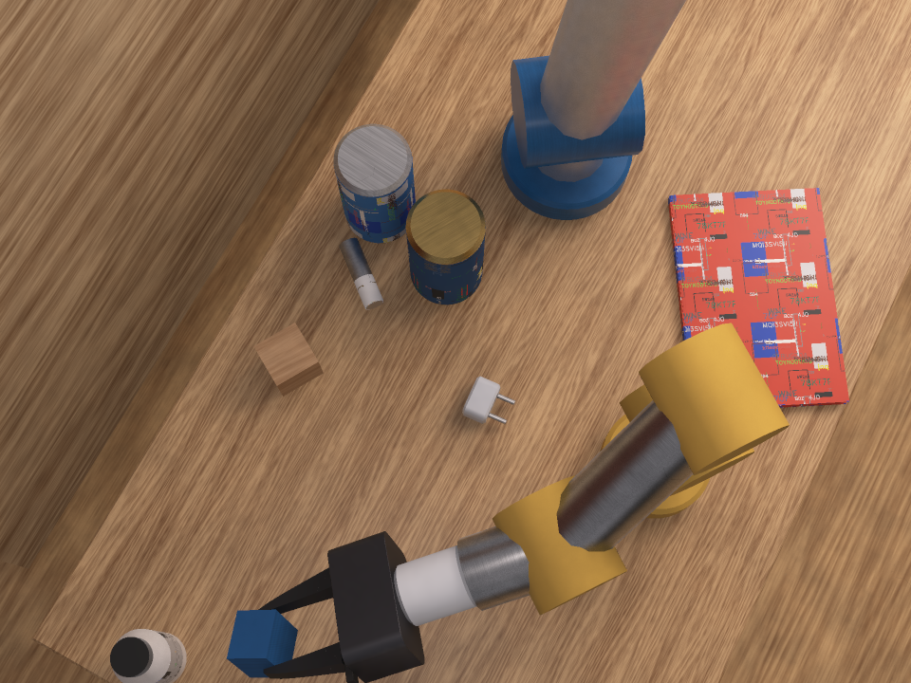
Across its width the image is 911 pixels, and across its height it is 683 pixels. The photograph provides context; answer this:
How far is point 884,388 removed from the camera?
1856mm

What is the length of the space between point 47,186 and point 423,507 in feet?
1.804

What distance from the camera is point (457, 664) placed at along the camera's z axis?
3.439 feet

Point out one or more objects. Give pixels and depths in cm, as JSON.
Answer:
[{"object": "charger", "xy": [484, 401], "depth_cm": 108.7}, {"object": "can", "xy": [375, 181], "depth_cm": 103.3}]

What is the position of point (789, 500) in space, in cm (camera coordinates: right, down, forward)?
(29.1, 13.9, 108.6)

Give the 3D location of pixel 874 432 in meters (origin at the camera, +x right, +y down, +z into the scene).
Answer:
(0.619, 0.134, 1.838)

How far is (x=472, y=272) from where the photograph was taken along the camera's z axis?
1066 mm

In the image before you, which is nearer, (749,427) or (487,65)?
(749,427)

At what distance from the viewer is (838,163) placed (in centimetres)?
117.0

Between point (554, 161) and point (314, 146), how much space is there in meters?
0.970

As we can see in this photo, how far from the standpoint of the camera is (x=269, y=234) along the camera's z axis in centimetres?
191.8

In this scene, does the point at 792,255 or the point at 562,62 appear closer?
the point at 562,62

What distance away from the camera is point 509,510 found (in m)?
0.897

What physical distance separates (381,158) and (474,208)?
0.292 feet

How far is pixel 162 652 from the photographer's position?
0.976 meters

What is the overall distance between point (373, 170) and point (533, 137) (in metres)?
0.136

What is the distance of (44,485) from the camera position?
1.687 metres

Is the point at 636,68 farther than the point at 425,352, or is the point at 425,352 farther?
the point at 425,352
